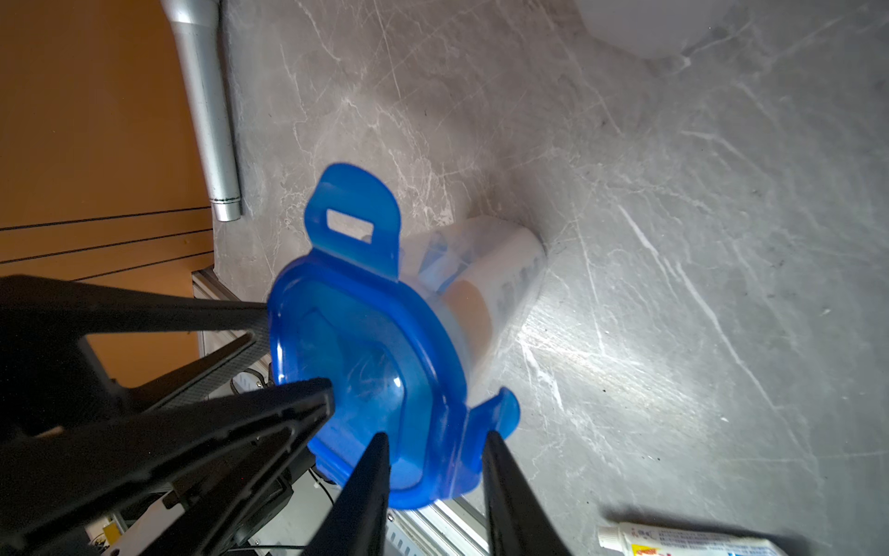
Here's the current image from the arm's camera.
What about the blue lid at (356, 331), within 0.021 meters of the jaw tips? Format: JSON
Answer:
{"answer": false}
